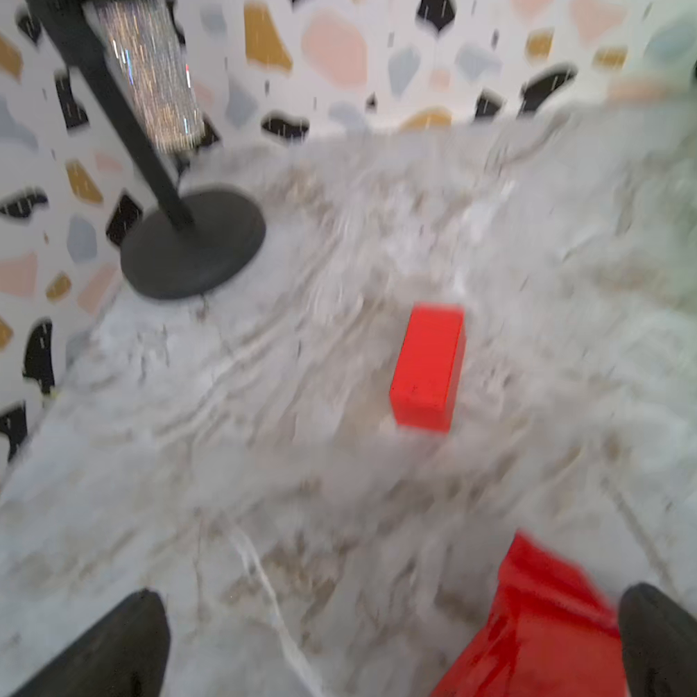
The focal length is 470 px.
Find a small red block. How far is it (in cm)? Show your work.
Location: (424, 386)
Endpoints: (417, 427), (439, 305)
Size in pixels = sqrt((439 - 417)^2 + (427 - 305)^2) = 124 px
Real size ≈ 5.8 cm
Depth = focal length * real size / size in pixels = 470 * 5.8 / 124 = 22.0 cm
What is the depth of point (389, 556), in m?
0.202
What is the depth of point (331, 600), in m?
0.196
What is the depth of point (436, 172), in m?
0.358
